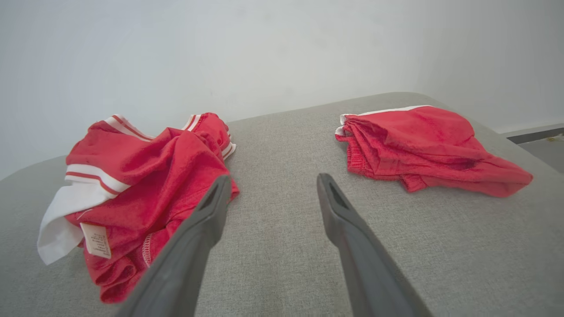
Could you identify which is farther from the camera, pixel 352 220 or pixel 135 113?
pixel 135 113

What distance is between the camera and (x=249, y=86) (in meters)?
0.58

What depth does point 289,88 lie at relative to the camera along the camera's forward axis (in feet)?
1.95

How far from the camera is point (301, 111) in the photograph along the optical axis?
45.8cm

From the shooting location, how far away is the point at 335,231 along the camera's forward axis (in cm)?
8.4

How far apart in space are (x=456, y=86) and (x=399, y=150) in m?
0.60

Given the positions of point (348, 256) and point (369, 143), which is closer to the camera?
point (348, 256)

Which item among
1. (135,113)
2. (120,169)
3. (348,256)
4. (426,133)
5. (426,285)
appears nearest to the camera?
(348,256)

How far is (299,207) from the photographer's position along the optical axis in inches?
9.38

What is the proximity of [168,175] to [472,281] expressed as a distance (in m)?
0.28

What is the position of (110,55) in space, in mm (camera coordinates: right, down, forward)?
(-434, -303, 521)

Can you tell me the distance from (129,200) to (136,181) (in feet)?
0.07

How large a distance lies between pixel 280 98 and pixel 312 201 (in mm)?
445

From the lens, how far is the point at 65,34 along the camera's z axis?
0.49 metres

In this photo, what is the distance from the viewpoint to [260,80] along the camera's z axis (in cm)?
57.7

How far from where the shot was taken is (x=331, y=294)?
172mm

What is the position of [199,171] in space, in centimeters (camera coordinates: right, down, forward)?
(-9.2, -0.4, 23.7)

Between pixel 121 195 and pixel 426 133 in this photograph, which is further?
pixel 426 133

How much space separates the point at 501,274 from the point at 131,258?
32.4 cm

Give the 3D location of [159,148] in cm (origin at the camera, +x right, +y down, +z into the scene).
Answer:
(-13.4, -2.9, 23.1)

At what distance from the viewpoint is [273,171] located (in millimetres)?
289

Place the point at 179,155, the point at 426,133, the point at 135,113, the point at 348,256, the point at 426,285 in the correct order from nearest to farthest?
the point at 348,256 → the point at 426,285 → the point at 179,155 → the point at 426,133 → the point at 135,113

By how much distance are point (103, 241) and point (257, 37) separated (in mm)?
529
